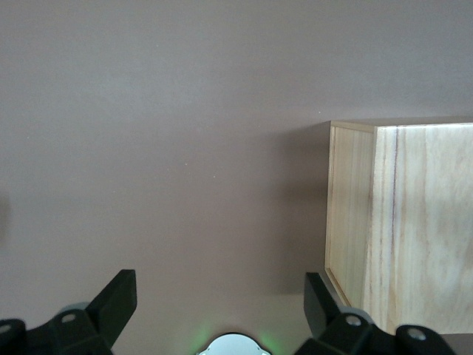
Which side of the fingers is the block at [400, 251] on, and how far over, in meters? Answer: 0.255 meters right
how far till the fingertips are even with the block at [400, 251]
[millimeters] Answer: roughly 264 millimeters
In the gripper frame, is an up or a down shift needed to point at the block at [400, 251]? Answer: down
